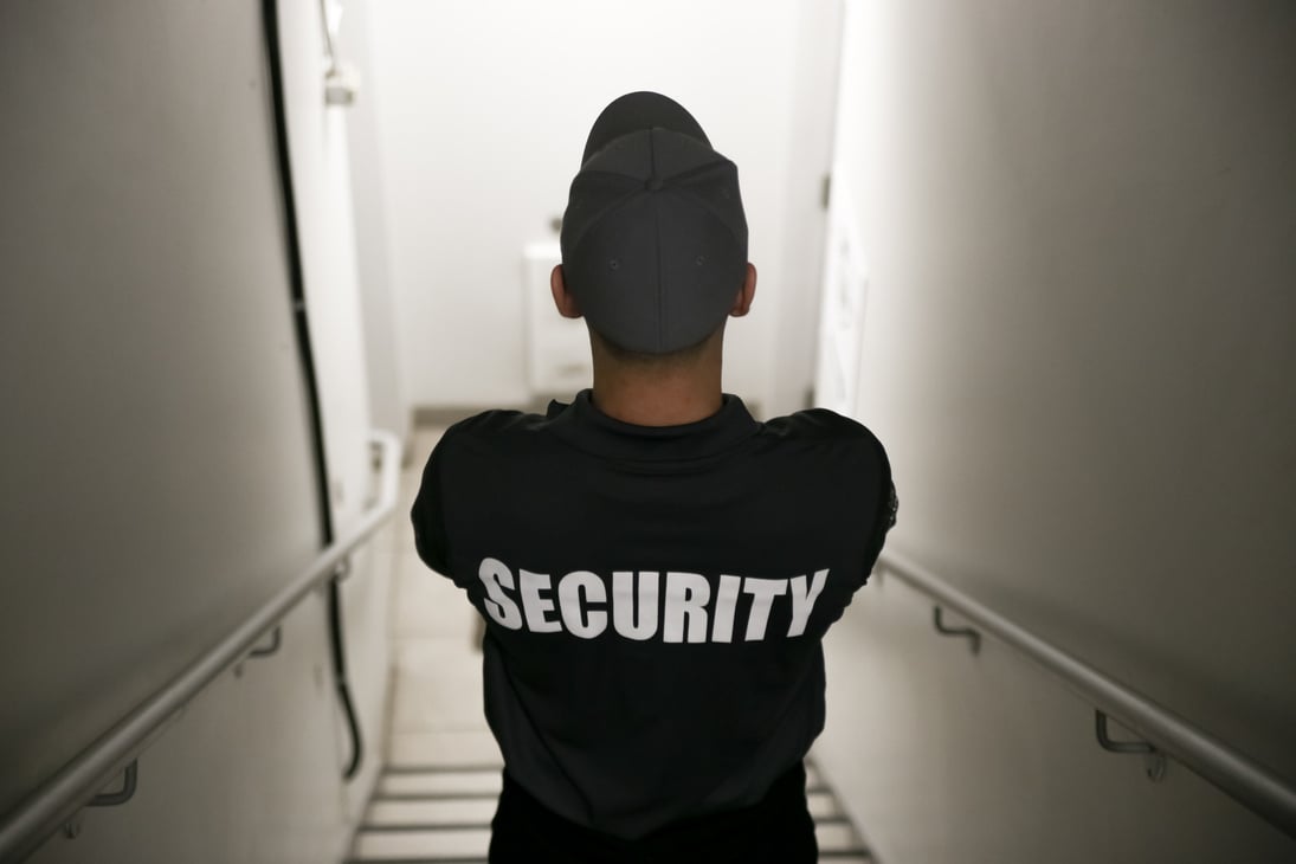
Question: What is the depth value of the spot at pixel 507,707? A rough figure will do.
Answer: 126 cm

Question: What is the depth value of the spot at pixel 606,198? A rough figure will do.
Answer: 110 cm

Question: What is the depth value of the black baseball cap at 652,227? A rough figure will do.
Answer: 108 cm

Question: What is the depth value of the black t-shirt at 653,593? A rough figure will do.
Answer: 115 cm

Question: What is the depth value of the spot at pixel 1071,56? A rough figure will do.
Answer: 134 cm

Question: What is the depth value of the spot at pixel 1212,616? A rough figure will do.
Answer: 114 cm

